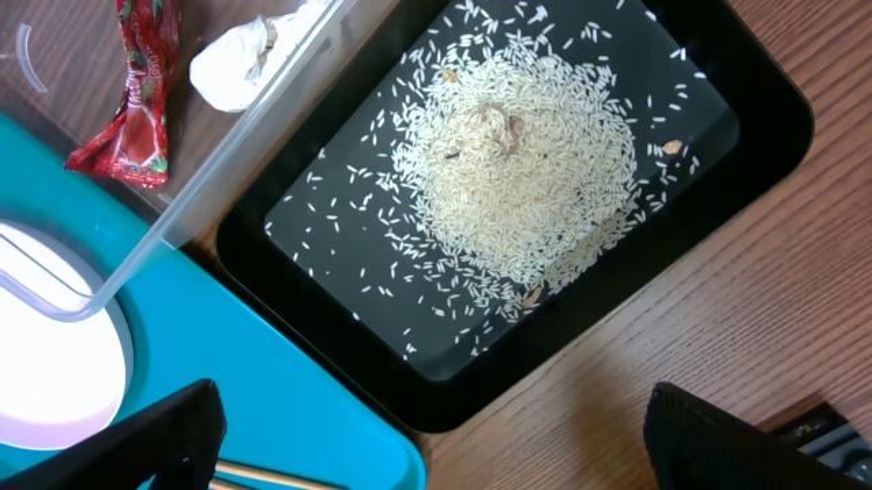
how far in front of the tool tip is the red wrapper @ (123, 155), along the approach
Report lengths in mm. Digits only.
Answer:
194
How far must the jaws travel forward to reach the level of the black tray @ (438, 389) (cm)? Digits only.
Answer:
16.6
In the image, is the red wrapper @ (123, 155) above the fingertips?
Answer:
yes
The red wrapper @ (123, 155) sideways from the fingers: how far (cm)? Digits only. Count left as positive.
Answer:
19.2
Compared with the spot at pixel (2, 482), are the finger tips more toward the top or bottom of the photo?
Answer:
top
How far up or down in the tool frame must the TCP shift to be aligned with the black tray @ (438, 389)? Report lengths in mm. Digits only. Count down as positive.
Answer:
150
